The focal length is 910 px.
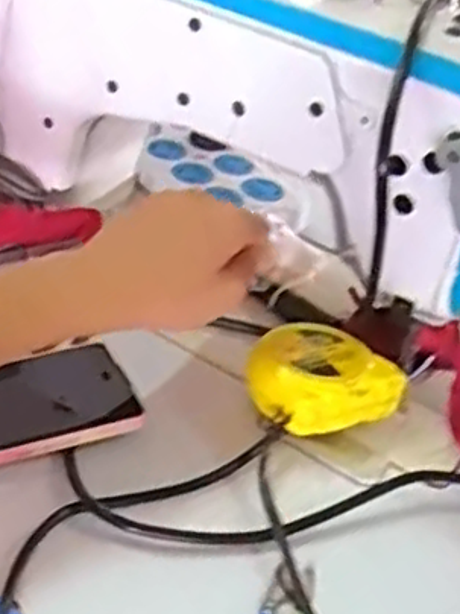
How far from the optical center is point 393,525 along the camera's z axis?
1.702ft

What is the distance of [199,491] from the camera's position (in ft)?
1.685

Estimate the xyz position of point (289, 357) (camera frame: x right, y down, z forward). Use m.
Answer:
(0.034, 0.031, 0.547)

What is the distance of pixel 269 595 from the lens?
1.527 ft

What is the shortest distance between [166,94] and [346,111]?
0.406 ft

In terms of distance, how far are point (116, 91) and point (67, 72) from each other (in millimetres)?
44

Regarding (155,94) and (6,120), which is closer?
(155,94)

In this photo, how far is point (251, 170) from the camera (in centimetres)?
77.4

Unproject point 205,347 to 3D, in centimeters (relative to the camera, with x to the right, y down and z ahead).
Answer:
(-1.8, 2.8, 63.7)

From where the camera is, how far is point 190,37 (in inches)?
21.39

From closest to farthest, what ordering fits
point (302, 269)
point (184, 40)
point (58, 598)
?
1. point (58, 598)
2. point (184, 40)
3. point (302, 269)

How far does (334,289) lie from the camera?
0.702 m

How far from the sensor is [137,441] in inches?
21.58

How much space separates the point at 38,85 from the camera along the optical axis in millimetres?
625

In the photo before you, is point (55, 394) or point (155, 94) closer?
point (155, 94)

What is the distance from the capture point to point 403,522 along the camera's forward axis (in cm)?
52.1

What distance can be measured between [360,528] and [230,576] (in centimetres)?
8.4

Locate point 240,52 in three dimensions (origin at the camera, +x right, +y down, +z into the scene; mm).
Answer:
(5, -145, 536)

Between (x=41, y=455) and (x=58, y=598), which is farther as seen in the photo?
(x=41, y=455)

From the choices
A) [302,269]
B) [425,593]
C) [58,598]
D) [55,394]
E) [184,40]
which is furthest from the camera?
[55,394]

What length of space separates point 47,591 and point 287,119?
29.3 centimetres

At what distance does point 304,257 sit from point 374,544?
25.4 centimetres

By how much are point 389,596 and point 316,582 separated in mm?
39
